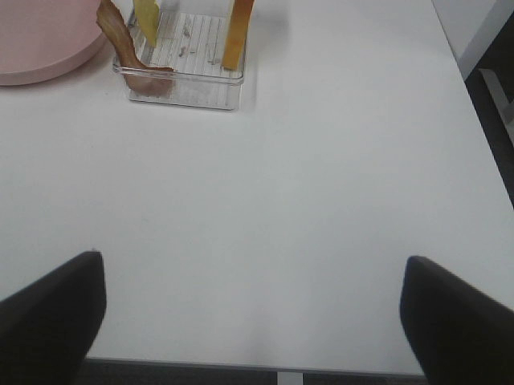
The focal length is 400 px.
Figure out whether the plate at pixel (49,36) lies left or right of the hand. Reply in plain English. -> The plate lies to the gripper's left.
How far is the plate from where the picture was taken? A rough figure will do. Reply in plain English. -> The distance from the camera to the plate is 45 cm.
how far up or down should you move the gripper, in its own frame, to line up on the plate? A rough figure will do. Reply in plain English. -> In the gripper frame, the plate's up/down displacement from the approach line is 6 cm up.
